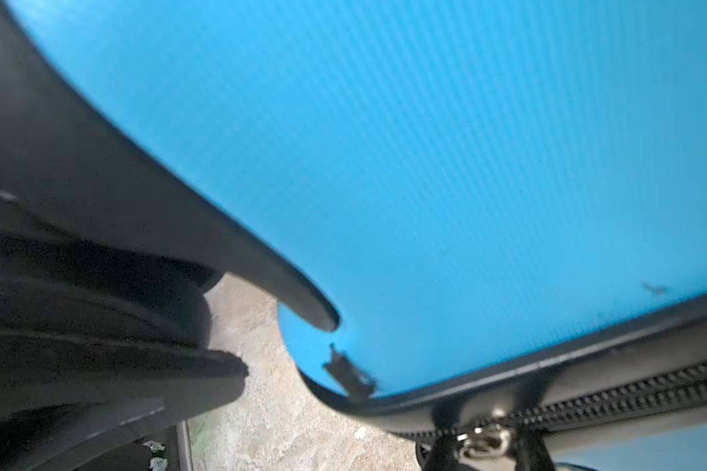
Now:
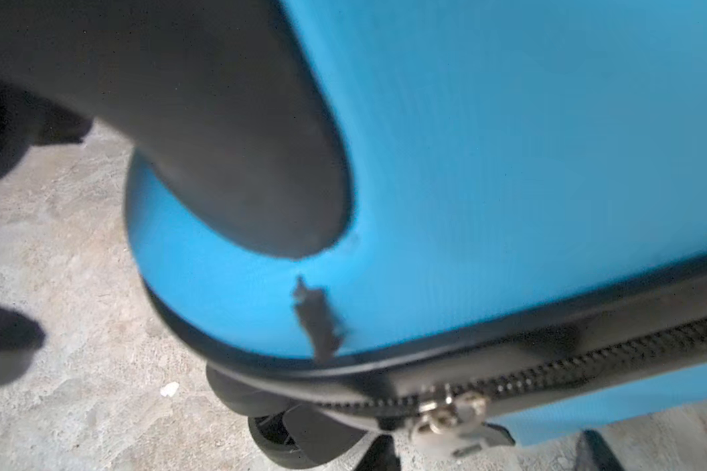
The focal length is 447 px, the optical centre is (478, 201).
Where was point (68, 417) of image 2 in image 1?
[301, 463]
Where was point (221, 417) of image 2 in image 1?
[397, 449]
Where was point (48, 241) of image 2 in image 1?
[274, 337]
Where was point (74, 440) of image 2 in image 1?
out of view
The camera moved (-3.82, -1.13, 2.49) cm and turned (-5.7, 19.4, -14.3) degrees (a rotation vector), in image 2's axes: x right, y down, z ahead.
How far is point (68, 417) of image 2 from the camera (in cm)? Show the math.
Match in image 1: (301, 463)
Lens distortion: small, but non-square pixels can throw off triangulation
Depth by eye ≈ 22.4 cm
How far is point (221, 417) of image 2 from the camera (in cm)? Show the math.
Match in image 1: (397, 449)
Lens distortion: small, but non-square pixels can throw off triangulation
Depth by eye ≈ 20.7 cm
